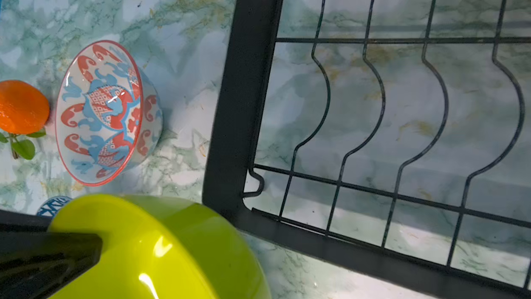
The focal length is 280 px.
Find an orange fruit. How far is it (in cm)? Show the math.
Position in the image: (16, 105)
Opposite edges: (4, 130), (27, 84)
Apparent size = √((27 - 4)² + (130 - 84)²) = 51 px
Physical size ≈ 6.0 cm
Distance = focal length · physical size / apparent size = 280 · 6.0 / 51 = 32.9 cm
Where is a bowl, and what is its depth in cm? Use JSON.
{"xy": [107, 108], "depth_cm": 30.9}
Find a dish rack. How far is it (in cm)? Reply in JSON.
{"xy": [237, 169], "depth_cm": 20.6}
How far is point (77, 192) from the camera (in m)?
0.344
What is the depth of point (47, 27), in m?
0.396
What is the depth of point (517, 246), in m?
0.170
